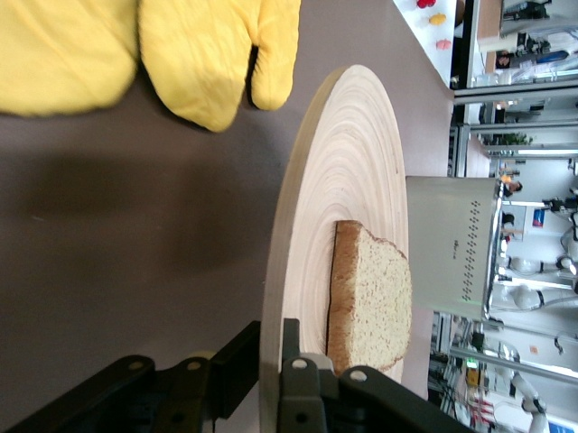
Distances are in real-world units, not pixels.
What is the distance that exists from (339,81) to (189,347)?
19.7 centimetres

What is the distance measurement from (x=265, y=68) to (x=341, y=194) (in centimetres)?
11.9

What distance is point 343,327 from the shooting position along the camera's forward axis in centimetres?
20.8

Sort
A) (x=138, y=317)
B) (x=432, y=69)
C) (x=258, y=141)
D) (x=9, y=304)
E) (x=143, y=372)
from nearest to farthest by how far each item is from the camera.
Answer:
(x=143, y=372) < (x=9, y=304) < (x=138, y=317) < (x=258, y=141) < (x=432, y=69)

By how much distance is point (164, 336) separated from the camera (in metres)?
0.224

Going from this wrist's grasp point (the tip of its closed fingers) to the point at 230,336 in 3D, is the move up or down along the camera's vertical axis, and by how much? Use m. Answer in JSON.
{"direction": "down", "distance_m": 0.031}

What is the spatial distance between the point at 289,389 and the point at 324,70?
1.163 feet

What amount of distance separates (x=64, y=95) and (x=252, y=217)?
16.6 centimetres

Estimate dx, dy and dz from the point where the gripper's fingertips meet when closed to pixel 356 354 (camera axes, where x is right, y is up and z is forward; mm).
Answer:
(49, -19, 47)

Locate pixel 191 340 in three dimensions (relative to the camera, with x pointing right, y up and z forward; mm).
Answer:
(-70, -84, 244)

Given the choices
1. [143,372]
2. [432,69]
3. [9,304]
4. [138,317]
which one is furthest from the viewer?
[432,69]

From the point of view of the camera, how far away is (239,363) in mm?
125

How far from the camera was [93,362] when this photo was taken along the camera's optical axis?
0.184 m

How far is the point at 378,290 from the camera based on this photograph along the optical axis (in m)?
0.233

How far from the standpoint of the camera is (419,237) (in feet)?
1.964

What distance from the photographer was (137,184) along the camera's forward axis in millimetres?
198

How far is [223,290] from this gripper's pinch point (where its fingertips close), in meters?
0.113

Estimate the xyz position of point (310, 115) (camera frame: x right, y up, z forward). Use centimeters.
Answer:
(0.8, 4.7, 15.6)

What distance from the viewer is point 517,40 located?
1.754 meters

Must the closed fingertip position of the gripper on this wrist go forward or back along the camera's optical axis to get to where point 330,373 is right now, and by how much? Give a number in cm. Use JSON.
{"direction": "back", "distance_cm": 4.2}

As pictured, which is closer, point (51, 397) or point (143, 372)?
point (143, 372)

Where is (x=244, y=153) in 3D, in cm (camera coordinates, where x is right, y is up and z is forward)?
(-3.8, 5.3, 27.6)

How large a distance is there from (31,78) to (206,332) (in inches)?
7.36

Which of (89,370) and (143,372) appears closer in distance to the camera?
(143,372)

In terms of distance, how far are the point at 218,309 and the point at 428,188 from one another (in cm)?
45.4

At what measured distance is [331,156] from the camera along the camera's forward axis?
0.199 meters

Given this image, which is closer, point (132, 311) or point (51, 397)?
point (51, 397)
